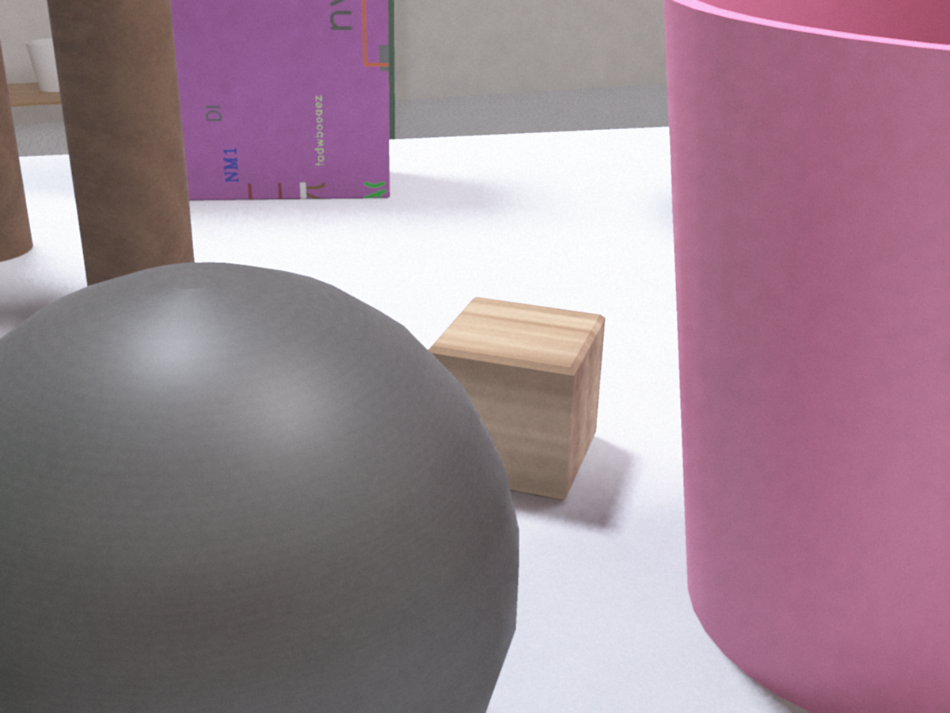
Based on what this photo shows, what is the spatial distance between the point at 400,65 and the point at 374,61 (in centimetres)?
317.5

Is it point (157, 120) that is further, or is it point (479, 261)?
point (479, 261)

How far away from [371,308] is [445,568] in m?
0.031

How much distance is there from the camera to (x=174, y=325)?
9.7cm

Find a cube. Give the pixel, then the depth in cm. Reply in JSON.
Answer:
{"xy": [530, 385], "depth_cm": 18.4}

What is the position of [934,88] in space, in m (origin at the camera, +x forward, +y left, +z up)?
(0.099, -0.043, 0.025)

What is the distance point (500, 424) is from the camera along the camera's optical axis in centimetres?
18.9

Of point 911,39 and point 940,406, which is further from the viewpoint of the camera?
point 911,39

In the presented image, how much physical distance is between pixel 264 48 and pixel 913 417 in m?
0.264

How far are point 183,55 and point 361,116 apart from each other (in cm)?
5.8

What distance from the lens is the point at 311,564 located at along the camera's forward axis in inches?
3.49

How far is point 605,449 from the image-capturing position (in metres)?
0.210

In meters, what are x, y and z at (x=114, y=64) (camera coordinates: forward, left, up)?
(0.226, 0.076, 0.062)

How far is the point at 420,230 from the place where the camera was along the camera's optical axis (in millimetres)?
328

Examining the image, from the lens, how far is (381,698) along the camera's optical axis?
93 millimetres

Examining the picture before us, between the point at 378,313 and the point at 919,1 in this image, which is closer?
the point at 378,313

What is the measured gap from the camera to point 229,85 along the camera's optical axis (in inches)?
13.20

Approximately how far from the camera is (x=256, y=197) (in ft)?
1.154
